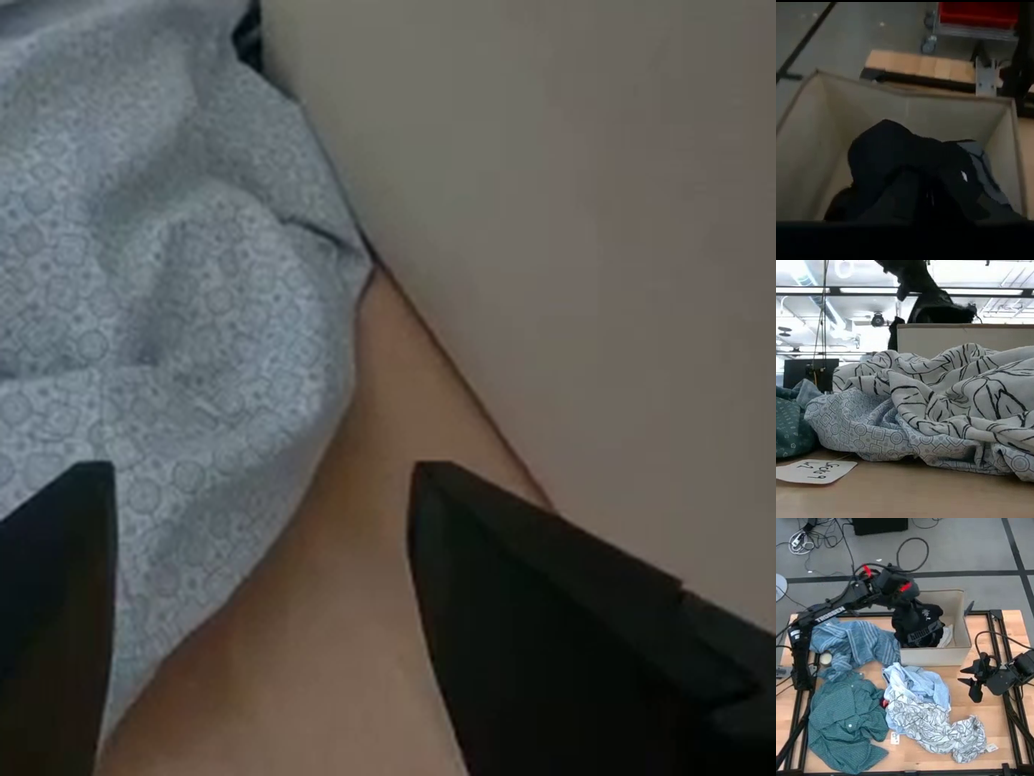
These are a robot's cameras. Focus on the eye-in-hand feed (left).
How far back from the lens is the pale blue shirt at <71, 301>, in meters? Around 0.228 m.
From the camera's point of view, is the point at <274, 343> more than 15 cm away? Yes.
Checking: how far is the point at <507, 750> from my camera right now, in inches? Around 3.4 in.
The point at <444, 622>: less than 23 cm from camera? Yes.
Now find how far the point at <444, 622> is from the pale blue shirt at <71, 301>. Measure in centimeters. Around 15.9 cm.
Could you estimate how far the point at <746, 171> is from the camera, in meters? Around 0.187 m.
